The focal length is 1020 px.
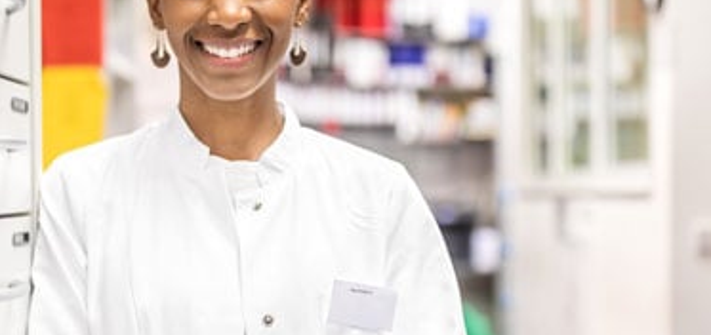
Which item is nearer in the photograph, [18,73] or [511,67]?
[18,73]

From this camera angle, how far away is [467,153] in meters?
7.27

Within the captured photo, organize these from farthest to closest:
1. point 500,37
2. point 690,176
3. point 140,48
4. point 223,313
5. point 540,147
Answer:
point 500,37 → point 540,147 → point 140,48 → point 690,176 → point 223,313

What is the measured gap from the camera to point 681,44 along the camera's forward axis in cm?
342

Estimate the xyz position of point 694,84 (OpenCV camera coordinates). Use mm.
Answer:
(1062, -255, 3424)

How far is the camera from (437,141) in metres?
7.07

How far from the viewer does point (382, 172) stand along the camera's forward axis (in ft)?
4.42

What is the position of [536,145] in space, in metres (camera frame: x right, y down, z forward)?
(1.00, -0.11, 5.90)

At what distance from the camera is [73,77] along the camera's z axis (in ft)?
8.81

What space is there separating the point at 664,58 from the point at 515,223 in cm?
275

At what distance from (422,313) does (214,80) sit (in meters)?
0.39

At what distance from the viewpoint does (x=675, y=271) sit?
3.38 m

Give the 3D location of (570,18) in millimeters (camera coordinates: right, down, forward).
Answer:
(996, -695, 5032)

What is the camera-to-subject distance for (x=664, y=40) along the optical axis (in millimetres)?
3478

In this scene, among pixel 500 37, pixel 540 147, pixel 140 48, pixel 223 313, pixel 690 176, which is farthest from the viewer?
pixel 500 37

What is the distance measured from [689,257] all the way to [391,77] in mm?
3707

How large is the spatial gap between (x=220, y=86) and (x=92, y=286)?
0.97 feet

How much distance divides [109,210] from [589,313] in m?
3.47

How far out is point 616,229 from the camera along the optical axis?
4027 millimetres

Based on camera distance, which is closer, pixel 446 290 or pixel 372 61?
pixel 446 290

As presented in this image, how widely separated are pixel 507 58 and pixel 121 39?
3.11 meters

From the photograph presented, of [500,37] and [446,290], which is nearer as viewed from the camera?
[446,290]

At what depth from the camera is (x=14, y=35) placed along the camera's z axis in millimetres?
1271
